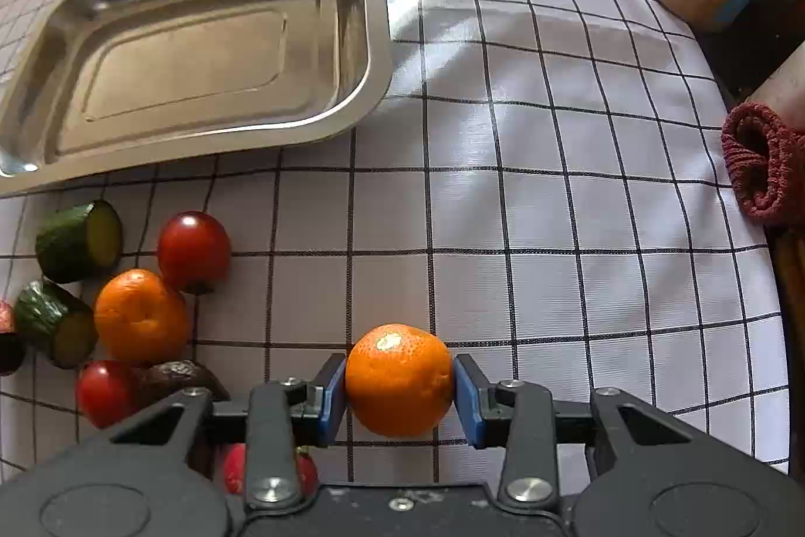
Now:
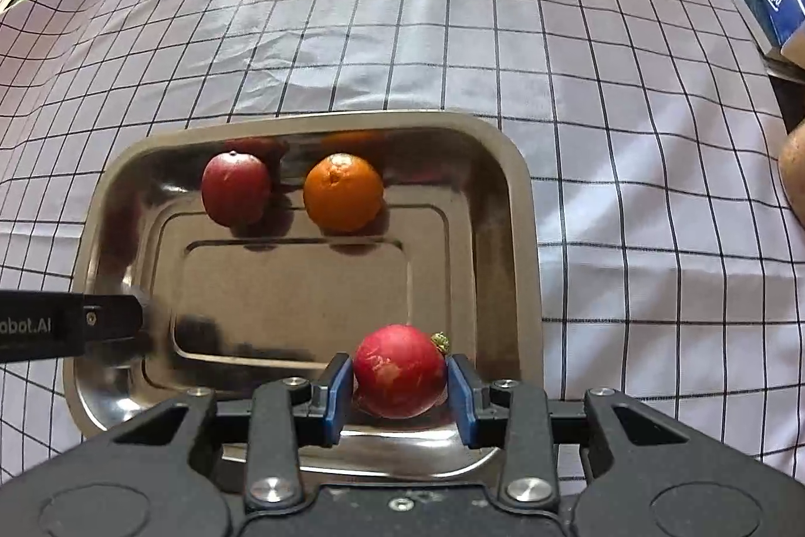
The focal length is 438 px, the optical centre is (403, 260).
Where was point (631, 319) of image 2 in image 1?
[488, 42]
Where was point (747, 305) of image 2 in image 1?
[616, 49]
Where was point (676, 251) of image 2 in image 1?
[530, 3]
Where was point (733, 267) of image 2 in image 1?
[593, 21]
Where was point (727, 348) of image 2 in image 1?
[600, 77]
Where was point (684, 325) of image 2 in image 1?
[547, 53]
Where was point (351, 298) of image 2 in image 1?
[234, 47]
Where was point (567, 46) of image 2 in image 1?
out of view
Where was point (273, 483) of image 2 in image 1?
on the gripper
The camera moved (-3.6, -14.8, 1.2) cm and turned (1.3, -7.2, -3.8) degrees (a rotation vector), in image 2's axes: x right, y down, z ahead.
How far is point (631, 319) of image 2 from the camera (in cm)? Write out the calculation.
In image 1: (488, 42)
Lens distortion: too large to triangulate
Depth by eye ≈ 21.1 cm
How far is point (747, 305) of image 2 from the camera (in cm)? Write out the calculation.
In image 1: (616, 49)
Lens distortion: too large to triangulate
Depth by eye ≈ 20.7 cm
